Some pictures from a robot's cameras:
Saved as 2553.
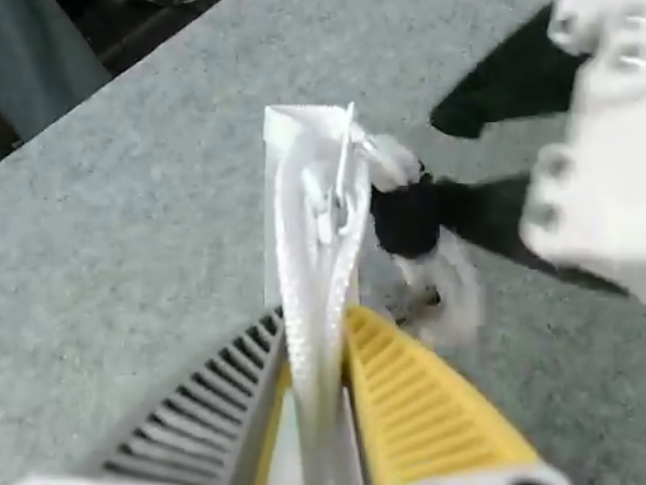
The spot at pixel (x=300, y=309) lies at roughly 11.3 cm from the camera.
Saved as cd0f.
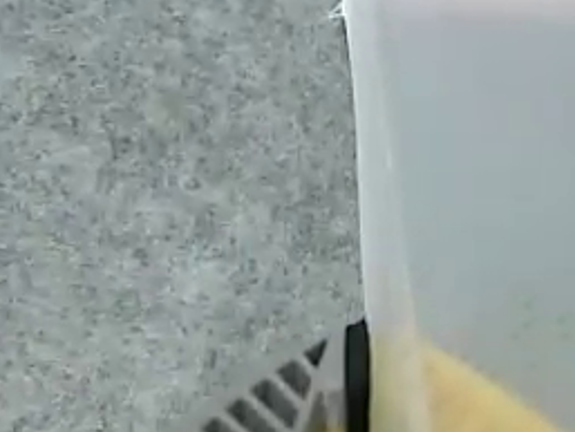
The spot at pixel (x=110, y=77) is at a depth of 28.4 cm.
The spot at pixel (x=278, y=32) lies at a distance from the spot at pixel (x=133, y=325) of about 8.9 cm.
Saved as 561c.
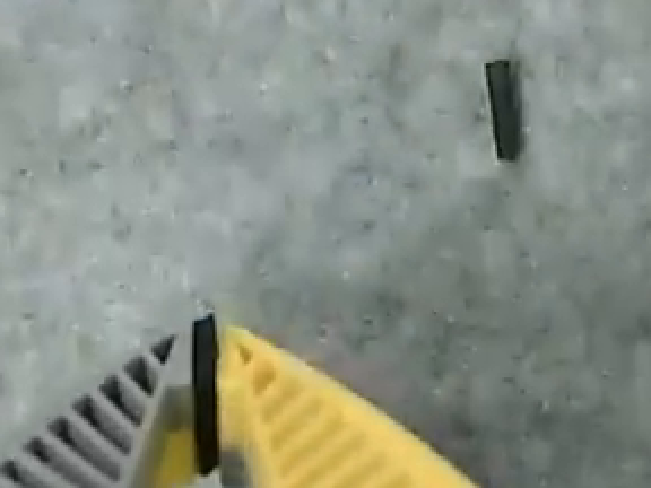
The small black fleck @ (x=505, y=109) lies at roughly 13.1 cm from the camera.
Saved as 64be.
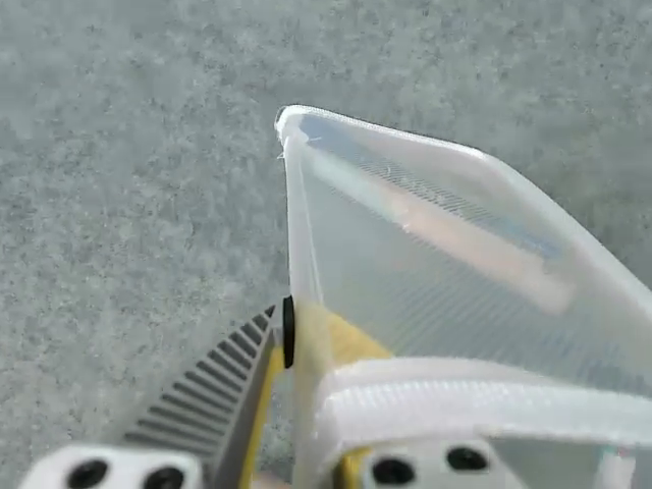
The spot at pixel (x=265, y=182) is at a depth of 28.6 cm.
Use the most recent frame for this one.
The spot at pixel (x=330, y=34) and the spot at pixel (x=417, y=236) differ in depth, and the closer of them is the spot at pixel (x=417, y=236).
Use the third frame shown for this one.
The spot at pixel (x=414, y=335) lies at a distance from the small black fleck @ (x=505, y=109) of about 3.1 cm.
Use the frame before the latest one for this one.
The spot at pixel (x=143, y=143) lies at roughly 13.6 cm from the camera.
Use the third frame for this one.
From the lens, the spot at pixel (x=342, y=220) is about 13.4 cm away.
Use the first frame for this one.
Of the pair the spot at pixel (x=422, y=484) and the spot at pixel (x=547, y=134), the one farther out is the spot at pixel (x=547, y=134).
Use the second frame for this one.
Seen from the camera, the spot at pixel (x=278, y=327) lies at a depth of 28.1 cm.
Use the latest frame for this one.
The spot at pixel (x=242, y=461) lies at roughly 6.3 cm from the camera.
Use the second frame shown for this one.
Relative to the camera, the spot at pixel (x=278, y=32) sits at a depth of 28.2 cm.
